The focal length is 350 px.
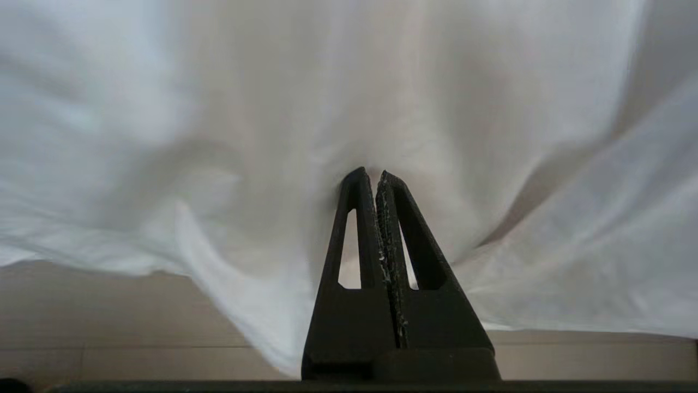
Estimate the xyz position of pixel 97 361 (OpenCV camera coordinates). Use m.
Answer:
(-0.357, 0.231, 0.493)

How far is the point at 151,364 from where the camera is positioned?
501 mm

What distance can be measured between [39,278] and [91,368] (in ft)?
0.484

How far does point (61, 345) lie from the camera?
48.9 cm

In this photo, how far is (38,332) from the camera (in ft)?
1.598

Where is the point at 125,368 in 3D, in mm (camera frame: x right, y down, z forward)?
(-320, 243, 496)

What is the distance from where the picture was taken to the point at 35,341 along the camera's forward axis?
0.485 meters

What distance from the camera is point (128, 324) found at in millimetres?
504

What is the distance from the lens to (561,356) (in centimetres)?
54.3

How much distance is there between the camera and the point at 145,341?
0.504 m

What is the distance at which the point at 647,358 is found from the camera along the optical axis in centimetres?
55.8

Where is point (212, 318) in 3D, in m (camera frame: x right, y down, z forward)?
(-0.204, 0.178, 0.519)

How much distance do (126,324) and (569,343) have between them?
66.8 cm

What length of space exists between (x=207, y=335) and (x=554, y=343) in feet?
1.736

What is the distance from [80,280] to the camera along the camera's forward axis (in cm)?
50.2
